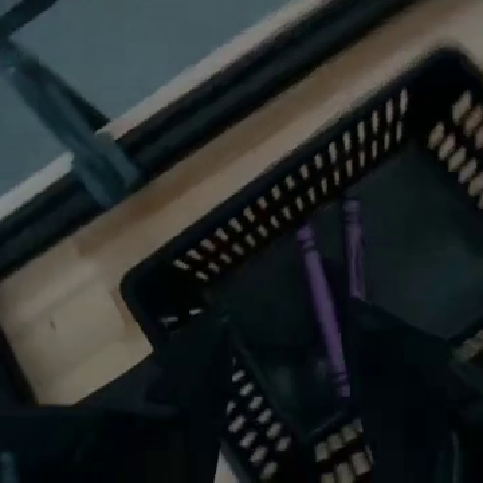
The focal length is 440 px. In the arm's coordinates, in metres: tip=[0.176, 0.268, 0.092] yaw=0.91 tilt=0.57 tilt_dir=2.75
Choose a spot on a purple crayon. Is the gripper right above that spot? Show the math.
Purple crayon: at (321, 293)
Going straight down, the gripper lands at: (314, 327)
Error right in the picture ≈ 0.003 m
Error up in the picture ≈ 0.015 m
Picture right, in the arm's axes = (cos(yaw), sin(yaw)) = (cos(0.91), sin(0.91)) = (0.614, 0.790)
Picture up, in the arm's axes = (-sin(yaw), cos(yaw)) = (-0.790, 0.614)
Move = error right * picture right + error up * picture up = 0.003 * (0.614, 0.790) + 0.015 * (-0.790, 0.614) = (-0.010, 0.012) m
Target = tip + move = (0.176, 0.268) + (-0.010, 0.012) = (0.166, 0.280) m
Length of the move = sqrt((-0.010)^2 + 0.012^2) = 0.016 m
Lined up (within 0.02 m)? 0.016 < 0.02, so yes
